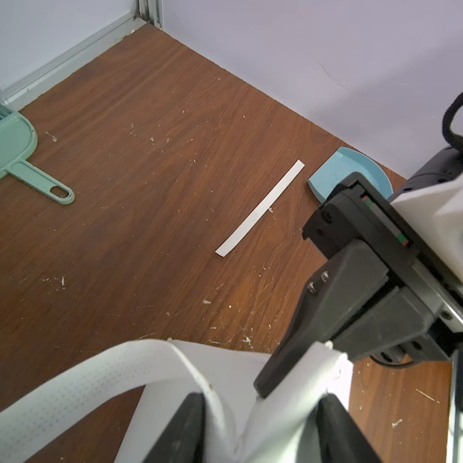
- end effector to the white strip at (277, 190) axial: 35 centimeters
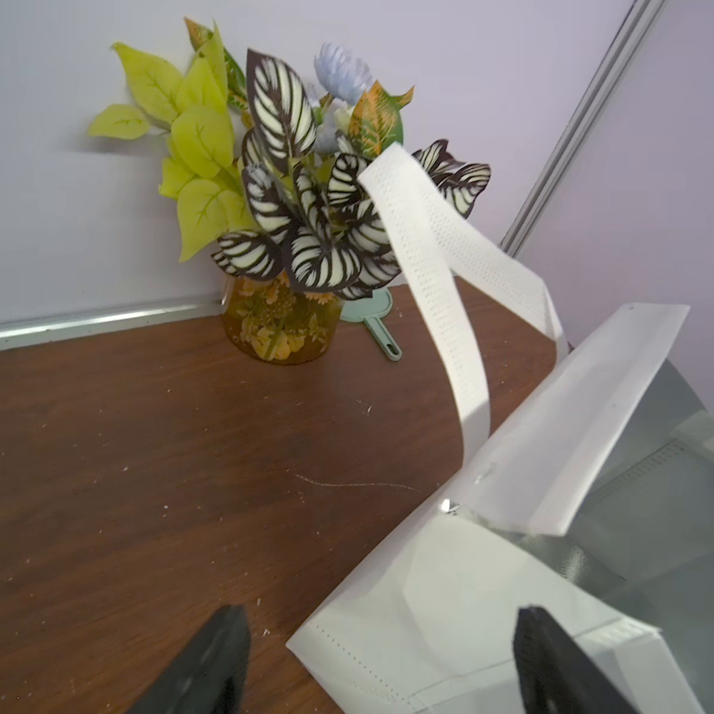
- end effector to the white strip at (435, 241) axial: 12 centimeters
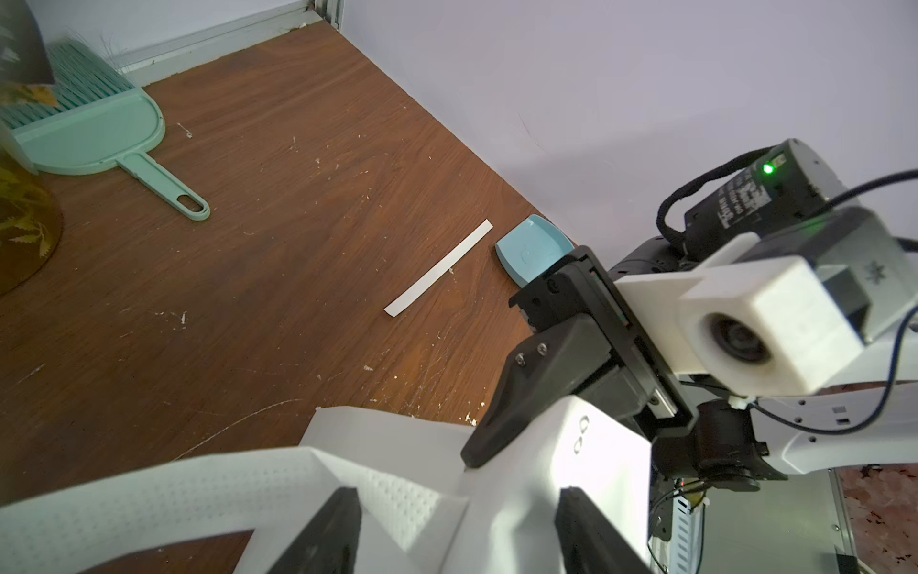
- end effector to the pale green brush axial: 27 centimeters
